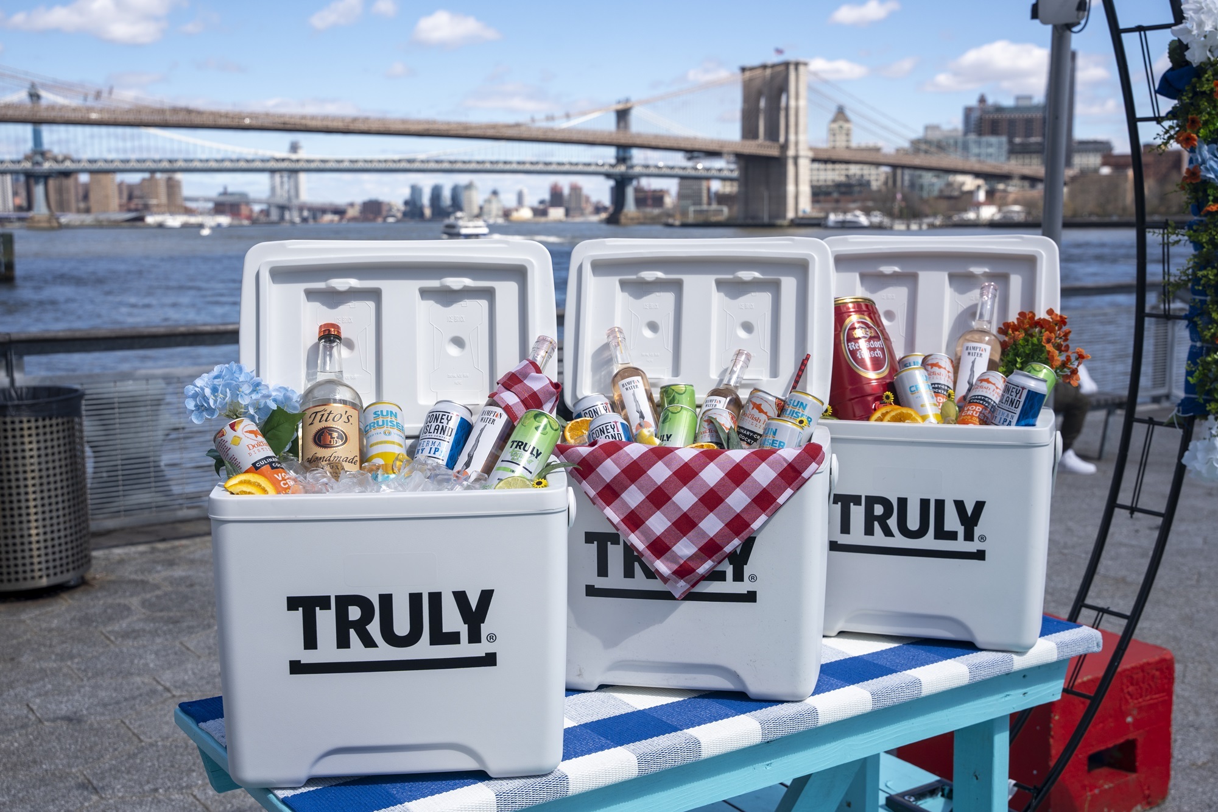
Does a 0.6 m opening suffice to grasp the white cooler at pixel x=391, y=566 across its width? yes
Does a 0.04 m opening suffice to grasp the tito's handmade vodka bottle at pixel x=330, y=410 across its width? no
Check the length of the white cooler at pixel x=391, y=566. (in meters) Answer in a sentence. The actual length of the white cooler at pixel x=391, y=566 is close to 0.63 m.
Guess how far the tito's handmade vodka bottle at pixel x=330, y=410 is from the lens. (in meters) Answer in a sentence. The tito's handmade vodka bottle at pixel x=330, y=410 lies at roughly 2.12 m from the camera.
Actual length of the open cooler lid at pixel x=398, y=315, please. (in meters) Answer in a sentence. The longest visible dimension of the open cooler lid at pixel x=398, y=315 is 0.44 m.
How far is the open cooler lid at pixel x=398, y=315 from where the picture was taken? (in meters) Answer in a sentence. The depth of the open cooler lid at pixel x=398, y=315 is 2.31 m.
